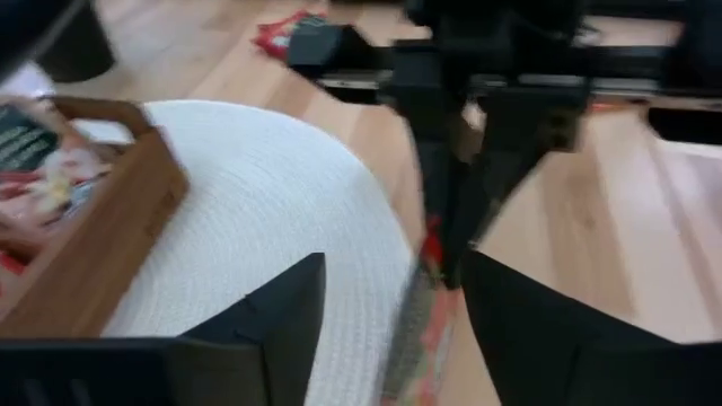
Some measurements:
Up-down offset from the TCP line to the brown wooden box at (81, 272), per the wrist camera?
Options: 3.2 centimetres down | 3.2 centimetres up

3.2 centimetres down

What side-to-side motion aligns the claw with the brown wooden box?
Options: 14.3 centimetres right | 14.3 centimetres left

14.3 centimetres left

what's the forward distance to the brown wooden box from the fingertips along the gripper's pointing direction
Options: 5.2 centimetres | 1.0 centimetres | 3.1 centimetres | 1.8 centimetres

5.2 centimetres

